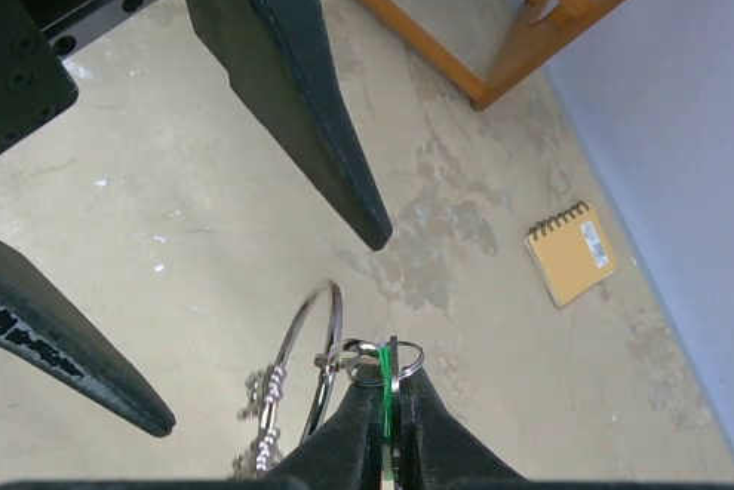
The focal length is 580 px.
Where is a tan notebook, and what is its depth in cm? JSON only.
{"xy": [570, 245], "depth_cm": 61.0}
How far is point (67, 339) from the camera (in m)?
0.113
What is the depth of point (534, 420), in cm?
56.2
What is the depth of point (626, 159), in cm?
66.6
